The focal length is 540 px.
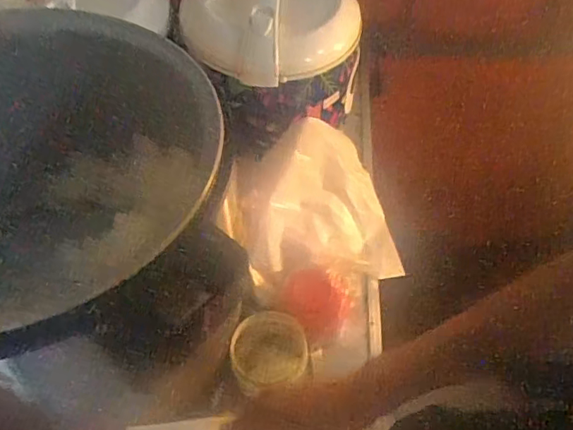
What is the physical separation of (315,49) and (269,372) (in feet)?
1.449

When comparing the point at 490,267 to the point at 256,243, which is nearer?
the point at 256,243

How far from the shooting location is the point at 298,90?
0.752 m

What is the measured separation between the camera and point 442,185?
1.712 metres

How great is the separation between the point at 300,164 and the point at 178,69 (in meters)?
0.257

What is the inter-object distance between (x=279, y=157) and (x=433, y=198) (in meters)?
1.071

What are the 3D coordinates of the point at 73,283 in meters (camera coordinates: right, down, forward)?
(-0.232, 0.074, 0.603)

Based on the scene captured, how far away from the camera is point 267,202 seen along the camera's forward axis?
74.2cm

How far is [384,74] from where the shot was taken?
98.4 cm

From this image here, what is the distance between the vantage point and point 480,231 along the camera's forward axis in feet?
6.051

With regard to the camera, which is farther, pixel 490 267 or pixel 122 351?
pixel 490 267

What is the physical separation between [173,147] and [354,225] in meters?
0.312

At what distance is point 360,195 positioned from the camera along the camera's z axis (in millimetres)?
810

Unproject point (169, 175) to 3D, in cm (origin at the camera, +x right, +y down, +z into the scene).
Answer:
(-12.9, -4.4, 61.0)

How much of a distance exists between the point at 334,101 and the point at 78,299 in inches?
17.98

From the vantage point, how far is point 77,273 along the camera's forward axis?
1.980ft

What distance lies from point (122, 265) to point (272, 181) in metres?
0.236

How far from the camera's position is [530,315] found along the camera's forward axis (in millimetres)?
1913

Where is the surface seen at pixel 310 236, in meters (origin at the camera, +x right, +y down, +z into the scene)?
(0.035, 0.031, 0.762)

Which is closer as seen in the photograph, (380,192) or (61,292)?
(61,292)

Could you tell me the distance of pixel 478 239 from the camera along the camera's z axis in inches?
72.12

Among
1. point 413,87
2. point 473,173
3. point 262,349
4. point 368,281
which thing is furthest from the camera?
point 473,173

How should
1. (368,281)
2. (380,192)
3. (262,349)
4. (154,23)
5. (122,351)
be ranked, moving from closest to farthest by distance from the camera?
1. (122,351)
2. (262,349)
3. (368,281)
4. (154,23)
5. (380,192)
